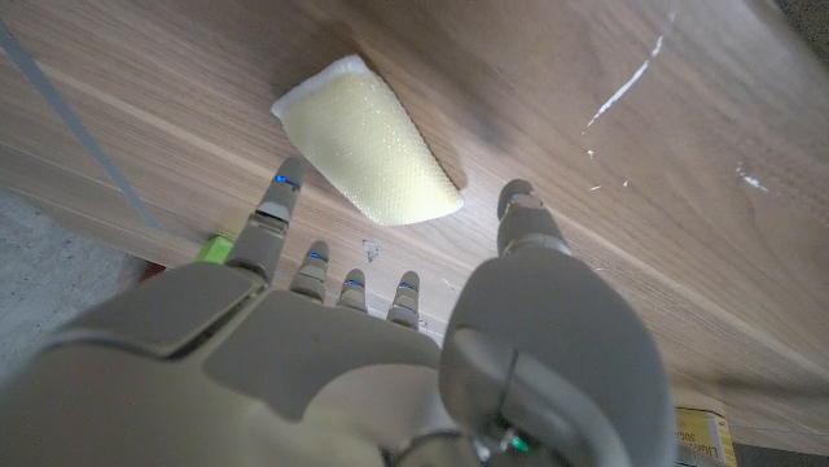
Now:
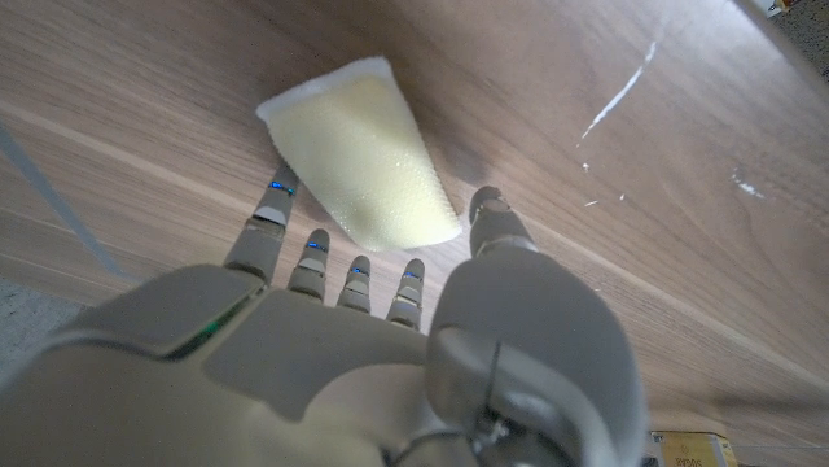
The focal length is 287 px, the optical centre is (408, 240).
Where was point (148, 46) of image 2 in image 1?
[185, 27]
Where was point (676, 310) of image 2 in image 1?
[677, 293]
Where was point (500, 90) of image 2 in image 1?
[509, 78]
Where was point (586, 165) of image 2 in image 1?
[591, 152]
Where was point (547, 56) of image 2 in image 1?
[555, 47]
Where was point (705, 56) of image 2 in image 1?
[712, 52]
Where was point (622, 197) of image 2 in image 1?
[625, 184]
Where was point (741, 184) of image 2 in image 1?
[745, 177]
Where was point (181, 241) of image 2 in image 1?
[214, 203]
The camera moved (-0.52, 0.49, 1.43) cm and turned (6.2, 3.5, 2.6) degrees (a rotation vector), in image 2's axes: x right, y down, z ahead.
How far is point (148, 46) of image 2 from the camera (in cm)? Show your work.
Match in image 1: (185, 27)
Lens distortion: small, but non-square pixels can throw off triangulation
Depth by eye ≈ 13.1 cm
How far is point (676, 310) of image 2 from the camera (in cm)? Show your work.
Match in image 1: (677, 293)
Lens distortion: small
Without the rotation = (677, 293) rotated by (-6.2, -3.5, -2.6) degrees = (654, 310)
Disparity in x = 654 - 676 = -22 px
Pixels from centre = 654 - 408 = 246 px
Depth = (focal length * move right - pixels from centre * move ahead) / disparity = (287 * (-0.52) - 246 * 1.43) / (-22) = (-149.24 - 351.78) / (-22) = -501.02 / (-22) = 22.8 cm
